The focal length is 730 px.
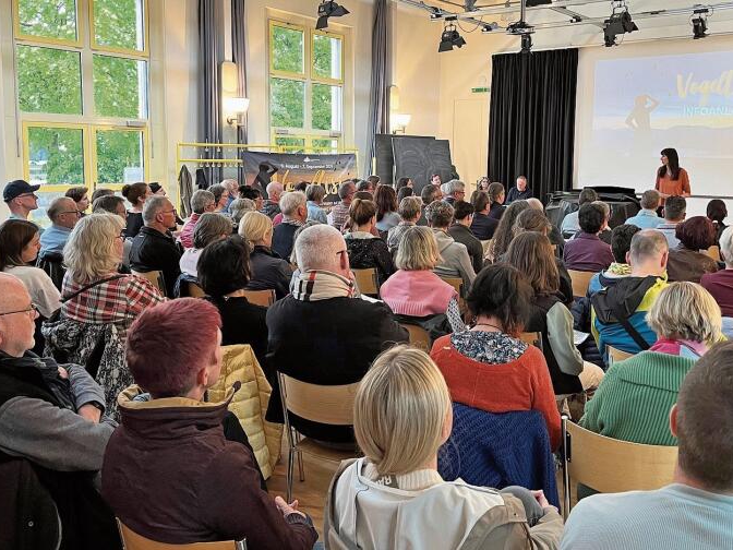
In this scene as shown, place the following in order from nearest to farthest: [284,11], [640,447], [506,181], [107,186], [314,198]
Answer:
1. [640,447]
2. [314,198]
3. [107,186]
4. [284,11]
5. [506,181]

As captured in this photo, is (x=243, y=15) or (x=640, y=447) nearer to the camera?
(x=640, y=447)

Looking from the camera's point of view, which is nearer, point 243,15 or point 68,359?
point 68,359

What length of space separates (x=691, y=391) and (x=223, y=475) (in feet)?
3.26

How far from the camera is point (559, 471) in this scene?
371cm

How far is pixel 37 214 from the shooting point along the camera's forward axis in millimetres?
9831

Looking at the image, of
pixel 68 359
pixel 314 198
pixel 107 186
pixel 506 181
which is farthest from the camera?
pixel 506 181

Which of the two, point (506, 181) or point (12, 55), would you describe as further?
point (506, 181)

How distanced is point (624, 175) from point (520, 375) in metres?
12.2

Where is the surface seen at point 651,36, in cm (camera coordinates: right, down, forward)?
(500, -418, 1274)

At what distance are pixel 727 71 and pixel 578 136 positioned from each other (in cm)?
288

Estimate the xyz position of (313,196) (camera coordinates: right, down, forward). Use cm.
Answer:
(-58, -86, 804)

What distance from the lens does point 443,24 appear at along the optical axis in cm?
1578

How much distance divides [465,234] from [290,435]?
308 cm

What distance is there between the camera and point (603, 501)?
1.28 metres

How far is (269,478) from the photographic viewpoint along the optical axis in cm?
360

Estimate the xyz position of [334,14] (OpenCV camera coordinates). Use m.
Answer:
(-0.45, -3.65, 10.24)

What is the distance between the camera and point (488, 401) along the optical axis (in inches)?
91.5

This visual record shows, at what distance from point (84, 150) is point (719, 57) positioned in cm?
1018

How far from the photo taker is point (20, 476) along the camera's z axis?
192 cm

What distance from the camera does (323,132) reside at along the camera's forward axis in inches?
538

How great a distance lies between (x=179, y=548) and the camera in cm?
160

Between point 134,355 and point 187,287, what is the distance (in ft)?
8.88
